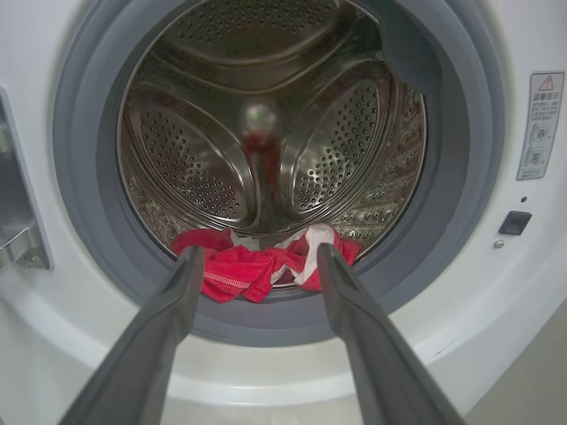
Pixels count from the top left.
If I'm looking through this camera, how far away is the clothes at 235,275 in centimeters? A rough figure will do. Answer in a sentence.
Relative to the camera, the clothes at 235,275 sits at a depth of 32 centimeters.

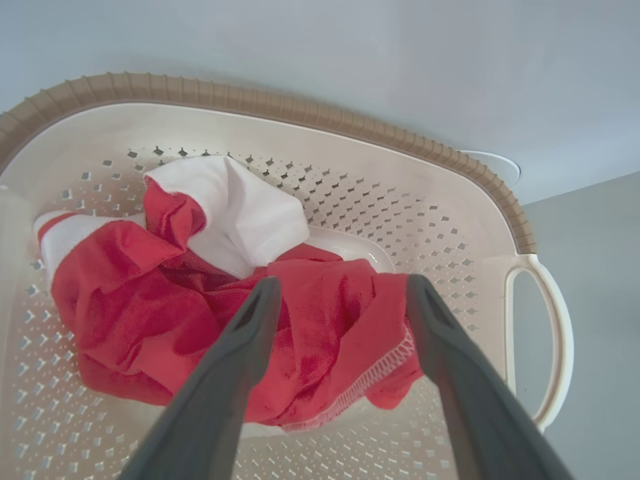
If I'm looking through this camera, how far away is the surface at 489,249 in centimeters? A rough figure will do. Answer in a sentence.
Relative to the camera, the surface at 489,249 sits at a depth of 20 centimeters.

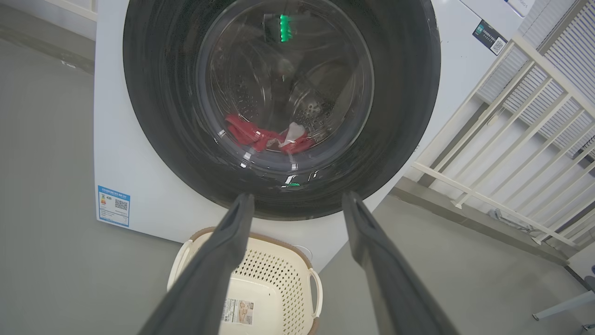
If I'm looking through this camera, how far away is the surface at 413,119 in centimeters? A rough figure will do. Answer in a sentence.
Relative to the camera, the surface at 413,119 sits at a depth of 38 centimeters.

